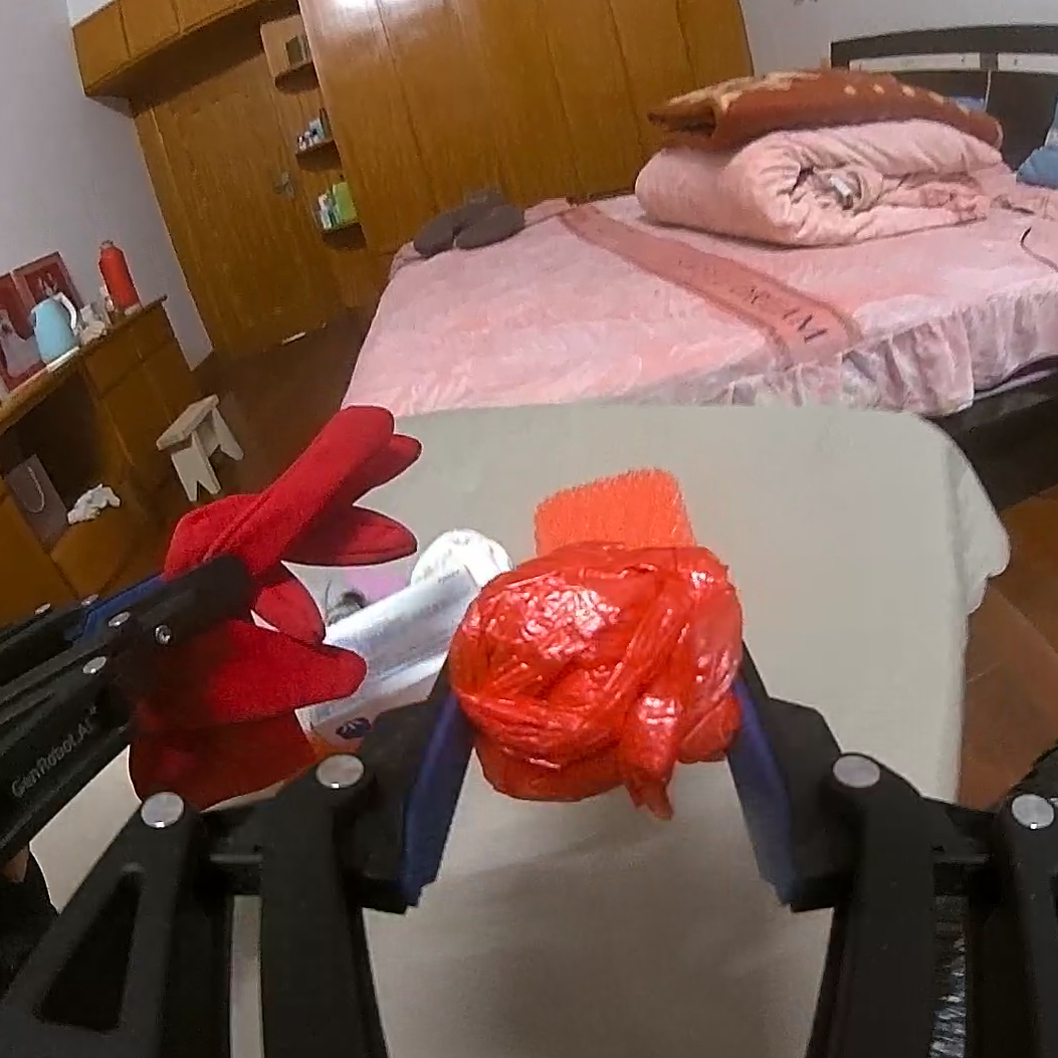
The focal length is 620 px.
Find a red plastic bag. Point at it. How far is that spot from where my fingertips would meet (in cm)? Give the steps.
Where the fingertips would meet: at (604, 675), depth ≈ 12.9 cm
Red plastic bag: at (594, 665), depth ≈ 9.9 cm
Forward = object depth − fingertip depth = 9.9 − 12.9 = -3.0 cm
Right of the fingertips ≈ -0.2 cm
Down from the fingertips ≈ -1.0 cm
Straight-line distance = √(forward² + right² + down²) = √((-3.0)² + (-0.2)² + (-1.0)²) = 3.2 cm
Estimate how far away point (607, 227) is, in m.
1.503
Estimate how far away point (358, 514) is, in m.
0.194
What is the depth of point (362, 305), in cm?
314.8
